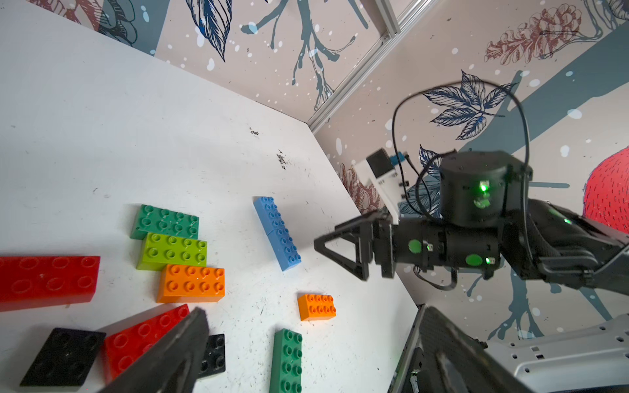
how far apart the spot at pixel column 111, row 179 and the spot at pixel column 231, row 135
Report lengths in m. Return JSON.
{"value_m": 0.25}
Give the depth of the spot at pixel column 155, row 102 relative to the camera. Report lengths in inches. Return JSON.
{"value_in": 15}
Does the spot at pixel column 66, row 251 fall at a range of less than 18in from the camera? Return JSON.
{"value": true}
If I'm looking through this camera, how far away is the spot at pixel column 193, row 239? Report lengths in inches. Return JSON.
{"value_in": 11}
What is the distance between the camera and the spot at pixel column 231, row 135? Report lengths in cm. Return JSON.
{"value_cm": 48}
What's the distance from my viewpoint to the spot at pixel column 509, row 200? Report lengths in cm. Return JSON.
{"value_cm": 21}
